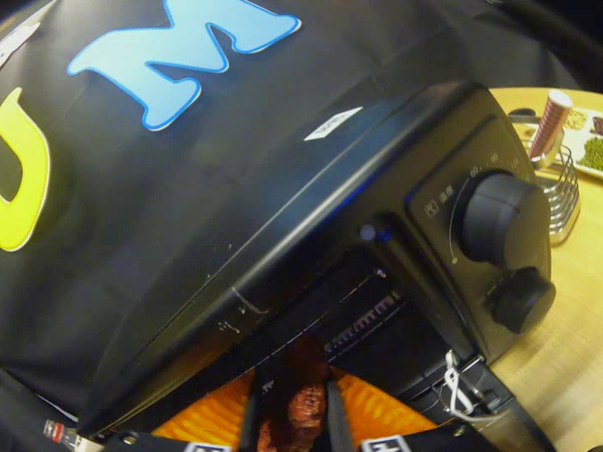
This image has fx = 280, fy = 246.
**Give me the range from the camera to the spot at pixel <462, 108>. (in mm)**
Its depth is about 68mm.

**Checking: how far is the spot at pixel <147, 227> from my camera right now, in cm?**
Close to 39cm.

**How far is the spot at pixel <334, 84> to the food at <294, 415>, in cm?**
Roughly 44cm in a straight line.

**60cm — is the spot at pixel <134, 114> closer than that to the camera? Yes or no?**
yes

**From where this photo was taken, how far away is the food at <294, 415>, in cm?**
9cm.

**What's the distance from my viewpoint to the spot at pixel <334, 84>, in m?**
Its depth is about 0.37m.

